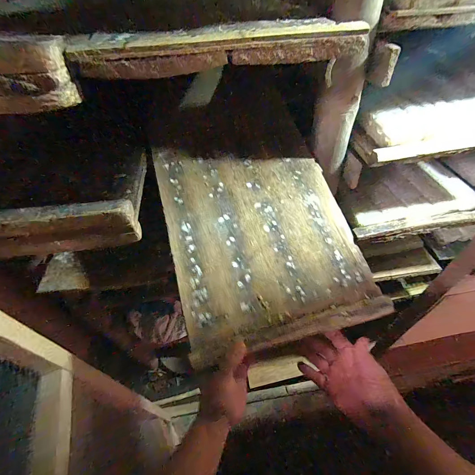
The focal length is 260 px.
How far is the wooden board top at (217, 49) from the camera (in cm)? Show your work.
Endpoints: (66, 58), (366, 35)
Actual span ≈ 32.5 cm
Apparent span = √((366 - 66)² + (58 - 35)²) = 301 px
Distance from the camera = focal length × actual span / apparent span = 260 × 32.5 / 301 = 28.1 cm
